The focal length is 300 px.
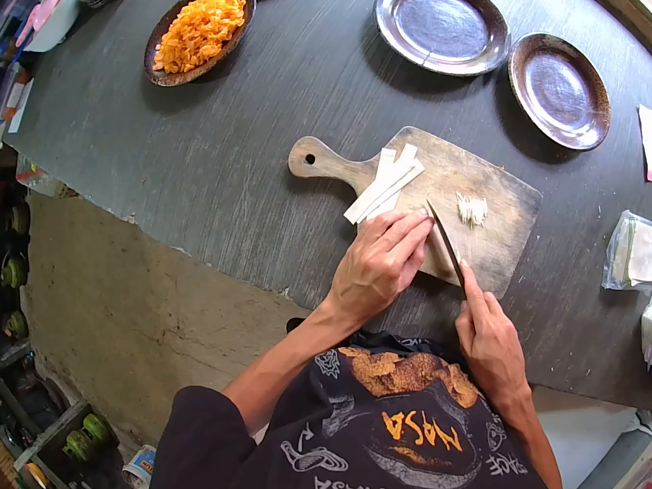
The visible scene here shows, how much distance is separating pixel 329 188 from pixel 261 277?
5.63 inches

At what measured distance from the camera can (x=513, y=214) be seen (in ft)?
1.100

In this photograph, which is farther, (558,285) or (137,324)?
(137,324)

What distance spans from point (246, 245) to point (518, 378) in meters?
0.378

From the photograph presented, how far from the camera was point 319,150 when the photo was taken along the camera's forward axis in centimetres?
35.3

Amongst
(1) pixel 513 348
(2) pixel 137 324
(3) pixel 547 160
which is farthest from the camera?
(2) pixel 137 324

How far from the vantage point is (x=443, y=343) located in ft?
1.209

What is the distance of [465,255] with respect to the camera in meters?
0.347

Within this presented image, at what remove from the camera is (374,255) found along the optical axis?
0.303 meters

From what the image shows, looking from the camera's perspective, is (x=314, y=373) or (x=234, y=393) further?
(x=234, y=393)

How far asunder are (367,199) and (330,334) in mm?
163

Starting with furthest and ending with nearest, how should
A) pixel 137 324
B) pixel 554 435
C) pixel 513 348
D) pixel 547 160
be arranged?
pixel 137 324 → pixel 554 435 → pixel 547 160 → pixel 513 348

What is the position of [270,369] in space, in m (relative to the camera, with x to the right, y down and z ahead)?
(-0.074, 0.151, 0.347)

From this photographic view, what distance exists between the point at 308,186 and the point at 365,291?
0.484 feet

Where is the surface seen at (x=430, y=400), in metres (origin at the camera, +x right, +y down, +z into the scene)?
(0.090, 0.141, 0.235)

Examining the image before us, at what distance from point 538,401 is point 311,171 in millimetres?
620

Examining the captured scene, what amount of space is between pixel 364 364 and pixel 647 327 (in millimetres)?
576

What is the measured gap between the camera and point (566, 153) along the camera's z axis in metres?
0.323

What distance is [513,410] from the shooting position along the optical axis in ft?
0.873

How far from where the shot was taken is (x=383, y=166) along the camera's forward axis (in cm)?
34.3

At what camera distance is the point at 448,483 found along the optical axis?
155mm

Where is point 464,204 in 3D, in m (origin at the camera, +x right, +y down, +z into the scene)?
(0.166, -0.052, 0.340)
